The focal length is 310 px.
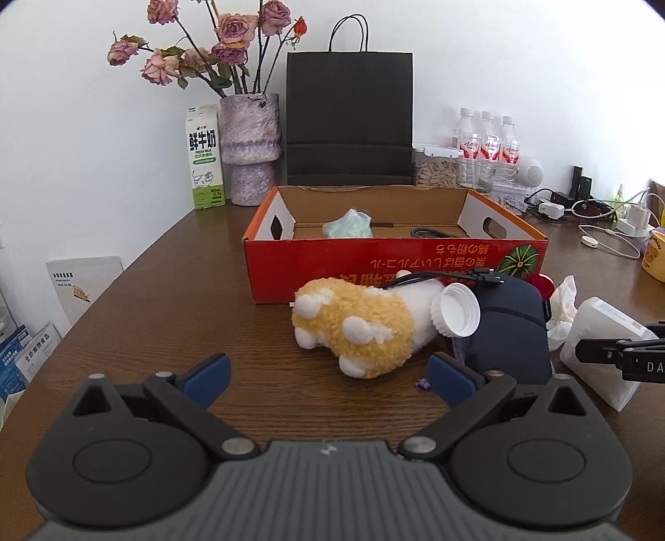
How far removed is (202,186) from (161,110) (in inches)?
10.69

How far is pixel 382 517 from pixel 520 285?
0.911ft

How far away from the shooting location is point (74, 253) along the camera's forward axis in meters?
0.812

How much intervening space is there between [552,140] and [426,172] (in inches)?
18.04

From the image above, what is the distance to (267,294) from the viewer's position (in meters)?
0.310

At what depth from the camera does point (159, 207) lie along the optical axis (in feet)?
2.470

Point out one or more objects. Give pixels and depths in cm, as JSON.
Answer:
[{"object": "yellow-and-white plush toy", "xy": [358, 329], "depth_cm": 19.9}, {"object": "milk carton", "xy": [204, 158], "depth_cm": 60.5}, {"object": "black paper bag", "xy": [349, 121], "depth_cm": 56.3}, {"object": "open red cardboard box", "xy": [374, 266], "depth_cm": 29.4}, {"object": "flower vase", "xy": [249, 146], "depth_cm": 57.2}, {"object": "white cap", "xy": [457, 310], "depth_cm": 22.1}]

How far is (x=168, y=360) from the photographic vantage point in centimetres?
24.1

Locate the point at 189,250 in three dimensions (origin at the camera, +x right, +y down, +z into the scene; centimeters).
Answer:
(-21.8, -4.4, 44.7)

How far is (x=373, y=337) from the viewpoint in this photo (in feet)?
0.651

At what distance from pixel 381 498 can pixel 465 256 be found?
11.26 inches

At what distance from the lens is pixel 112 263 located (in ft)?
2.728

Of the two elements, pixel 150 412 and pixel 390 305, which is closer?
pixel 150 412

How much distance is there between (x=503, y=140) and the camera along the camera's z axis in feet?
2.076

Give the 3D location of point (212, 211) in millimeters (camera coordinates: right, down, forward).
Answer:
(-255, -146, 630)

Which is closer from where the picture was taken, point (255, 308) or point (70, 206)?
point (255, 308)

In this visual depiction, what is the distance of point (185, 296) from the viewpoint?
33.3cm

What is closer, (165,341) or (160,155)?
(165,341)
